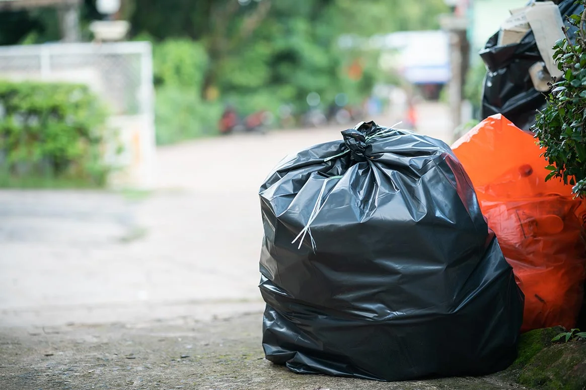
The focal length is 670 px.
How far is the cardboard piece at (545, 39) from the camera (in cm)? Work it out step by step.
Endpoints: (534, 3), (561, 74)
Real span ≈ 35.0 cm
Span in pixels = √((561 − 534)² + (74 − 3)²) = 76 px
Distance = focal length × real span ÷ span in pixels = 670 × 35.0 ÷ 76 = 308.6 cm
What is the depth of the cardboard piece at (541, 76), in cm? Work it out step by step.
Endpoints: (535, 63), (546, 91)
Real span ≈ 14.5 cm
Span in pixels = √((546 − 535)² + (91 − 63)²) = 30 px
Distance = focal length × real span ÷ span in pixels = 670 × 14.5 ÷ 30 = 323.8 cm
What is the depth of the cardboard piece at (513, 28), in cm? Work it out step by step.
Endpoints: (514, 9), (513, 43)
Real span ≈ 16.3 cm
Span in pixels = √((514 − 513)² + (43 − 9)²) = 34 px
Distance = focal length × real span ÷ span in pixels = 670 × 16.3 ÷ 34 = 321.2 cm
